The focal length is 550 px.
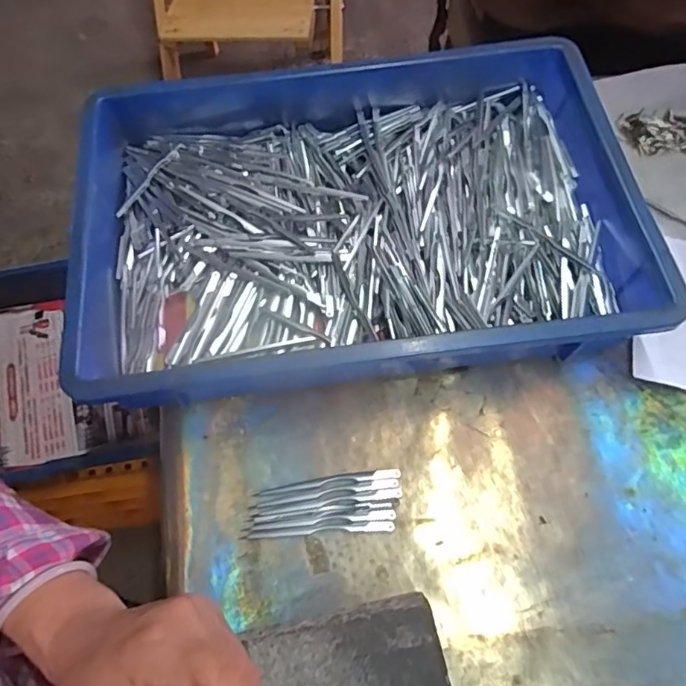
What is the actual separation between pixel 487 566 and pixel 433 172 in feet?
1.05

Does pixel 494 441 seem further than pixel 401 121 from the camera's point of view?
No

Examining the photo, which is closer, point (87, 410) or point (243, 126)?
point (243, 126)

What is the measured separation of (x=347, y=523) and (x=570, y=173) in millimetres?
350

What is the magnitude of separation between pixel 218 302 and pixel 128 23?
3.958ft

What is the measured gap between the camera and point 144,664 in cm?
25.4

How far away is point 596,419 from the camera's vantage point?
0.43m

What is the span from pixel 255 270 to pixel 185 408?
5.03 inches

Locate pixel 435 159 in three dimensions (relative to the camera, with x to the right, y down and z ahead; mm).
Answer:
(82, -163, 492)

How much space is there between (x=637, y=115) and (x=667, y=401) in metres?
0.30

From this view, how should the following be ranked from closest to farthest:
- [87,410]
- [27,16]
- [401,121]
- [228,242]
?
[228,242], [401,121], [87,410], [27,16]

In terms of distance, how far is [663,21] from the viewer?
2.139 feet

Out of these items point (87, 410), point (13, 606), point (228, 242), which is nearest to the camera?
point (13, 606)

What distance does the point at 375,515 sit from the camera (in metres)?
0.40

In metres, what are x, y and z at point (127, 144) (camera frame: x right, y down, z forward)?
(-0.203, -0.187, 0.512)

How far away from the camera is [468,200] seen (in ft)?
1.55

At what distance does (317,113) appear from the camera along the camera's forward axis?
525mm

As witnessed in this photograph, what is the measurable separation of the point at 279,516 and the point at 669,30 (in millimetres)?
706

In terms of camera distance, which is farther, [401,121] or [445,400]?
[401,121]

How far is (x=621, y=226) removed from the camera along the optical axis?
17.82 inches

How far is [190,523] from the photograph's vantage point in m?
0.40

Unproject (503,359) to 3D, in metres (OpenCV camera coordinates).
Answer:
(0.127, 0.013, 0.442)

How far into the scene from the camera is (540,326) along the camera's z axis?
0.38 m
